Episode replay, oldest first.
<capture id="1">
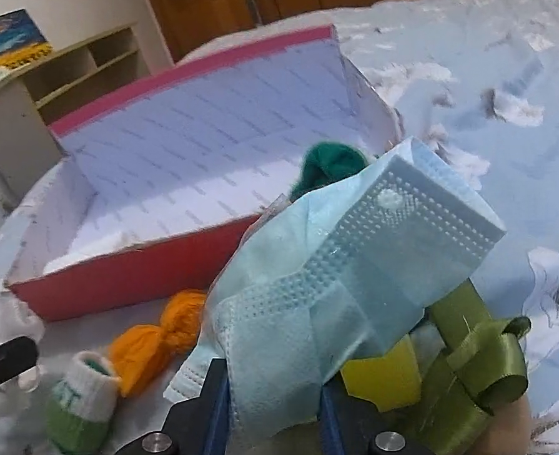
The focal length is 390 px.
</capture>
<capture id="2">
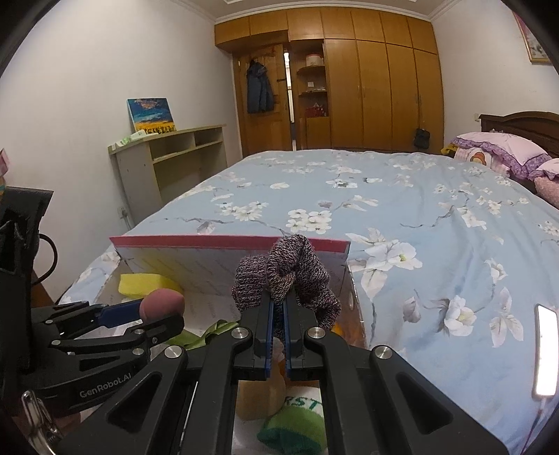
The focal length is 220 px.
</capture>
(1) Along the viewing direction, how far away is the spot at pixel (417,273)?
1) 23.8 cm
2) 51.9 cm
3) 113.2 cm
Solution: 1)
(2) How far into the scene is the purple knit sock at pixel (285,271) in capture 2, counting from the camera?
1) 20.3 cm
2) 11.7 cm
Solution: 2)
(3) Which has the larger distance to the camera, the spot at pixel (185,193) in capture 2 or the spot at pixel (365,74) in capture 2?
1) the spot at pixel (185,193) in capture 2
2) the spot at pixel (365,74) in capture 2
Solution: 2)
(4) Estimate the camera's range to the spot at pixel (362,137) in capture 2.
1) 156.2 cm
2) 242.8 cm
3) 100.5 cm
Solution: 2)
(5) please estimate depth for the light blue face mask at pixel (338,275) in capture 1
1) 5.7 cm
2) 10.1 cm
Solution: 2)
